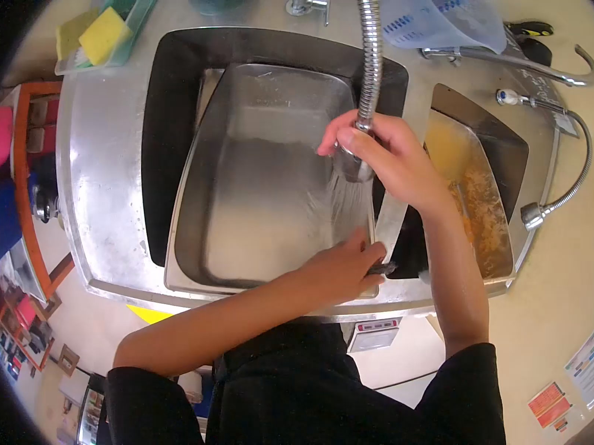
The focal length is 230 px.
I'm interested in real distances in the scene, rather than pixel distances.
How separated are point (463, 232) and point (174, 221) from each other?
0.386 m

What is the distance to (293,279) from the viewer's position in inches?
11.26

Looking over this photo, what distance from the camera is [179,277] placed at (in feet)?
0.944

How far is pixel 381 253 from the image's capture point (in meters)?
0.321

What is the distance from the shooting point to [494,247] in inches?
20.06

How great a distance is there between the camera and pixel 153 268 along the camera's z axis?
0.409 meters

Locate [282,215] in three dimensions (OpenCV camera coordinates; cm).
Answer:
(-3.2, -1.6, 50.4)

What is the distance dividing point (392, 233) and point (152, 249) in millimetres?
498

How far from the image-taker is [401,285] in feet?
1.702

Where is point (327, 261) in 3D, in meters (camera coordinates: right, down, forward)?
(0.041, 0.052, 0.306)

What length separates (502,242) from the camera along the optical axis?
1.568 feet

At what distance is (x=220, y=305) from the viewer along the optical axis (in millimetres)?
253

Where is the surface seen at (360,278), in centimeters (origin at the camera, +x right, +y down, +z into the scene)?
(8.6, 7.7, 30.0)

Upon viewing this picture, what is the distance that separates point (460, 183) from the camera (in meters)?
0.660
